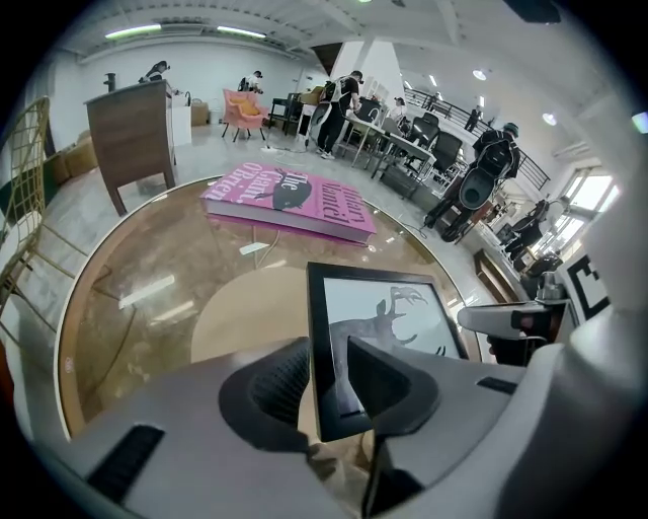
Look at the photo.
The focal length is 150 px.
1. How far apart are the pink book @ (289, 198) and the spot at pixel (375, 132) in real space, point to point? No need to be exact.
approx. 2932 mm
